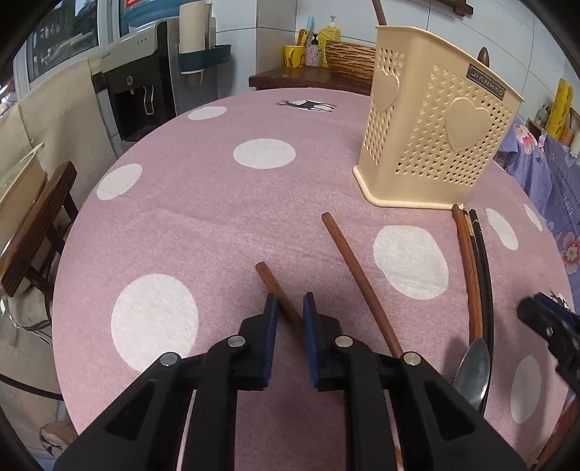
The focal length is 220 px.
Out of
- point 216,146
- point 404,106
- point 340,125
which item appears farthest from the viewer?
point 340,125

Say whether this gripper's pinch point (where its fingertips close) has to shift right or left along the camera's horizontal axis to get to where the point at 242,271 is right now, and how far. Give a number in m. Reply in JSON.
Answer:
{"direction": "left", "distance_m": 0.031}

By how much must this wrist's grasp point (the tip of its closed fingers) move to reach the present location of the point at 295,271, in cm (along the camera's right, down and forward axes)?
(0.3, -1.6, 1.3)

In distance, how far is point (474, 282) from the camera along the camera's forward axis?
0.14m

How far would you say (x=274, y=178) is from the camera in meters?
0.20

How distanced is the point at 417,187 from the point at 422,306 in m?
0.11

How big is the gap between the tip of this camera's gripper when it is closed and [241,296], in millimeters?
30

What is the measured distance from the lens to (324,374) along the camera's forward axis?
0.07 metres

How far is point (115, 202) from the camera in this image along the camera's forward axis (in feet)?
0.59

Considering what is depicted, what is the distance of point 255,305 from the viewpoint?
12.8cm

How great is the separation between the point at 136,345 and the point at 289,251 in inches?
4.82

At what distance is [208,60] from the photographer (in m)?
0.43

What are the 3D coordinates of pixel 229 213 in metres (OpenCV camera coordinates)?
(-0.049, -0.023, 0.172)

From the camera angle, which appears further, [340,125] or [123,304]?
[340,125]

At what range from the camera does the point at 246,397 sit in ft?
0.31

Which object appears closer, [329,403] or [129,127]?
[329,403]

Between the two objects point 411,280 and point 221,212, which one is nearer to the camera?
point 411,280

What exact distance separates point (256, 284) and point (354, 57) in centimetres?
68.2

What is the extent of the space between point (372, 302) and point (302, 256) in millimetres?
56

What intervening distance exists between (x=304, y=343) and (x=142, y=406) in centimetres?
9.0

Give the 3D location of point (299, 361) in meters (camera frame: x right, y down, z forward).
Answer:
(0.005, 0.064, 0.109)

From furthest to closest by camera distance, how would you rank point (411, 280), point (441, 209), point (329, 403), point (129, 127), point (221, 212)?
1. point (129, 127)
2. point (441, 209)
3. point (221, 212)
4. point (411, 280)
5. point (329, 403)

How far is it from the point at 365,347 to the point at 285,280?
0.08 m

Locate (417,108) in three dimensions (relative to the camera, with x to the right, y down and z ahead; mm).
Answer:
(86, -91, 112)

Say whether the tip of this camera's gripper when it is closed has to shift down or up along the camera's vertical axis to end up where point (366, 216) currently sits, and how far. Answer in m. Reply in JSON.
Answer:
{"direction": "up", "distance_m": 0.058}

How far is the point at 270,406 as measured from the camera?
9.3 centimetres

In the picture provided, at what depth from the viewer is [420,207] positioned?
18.9cm
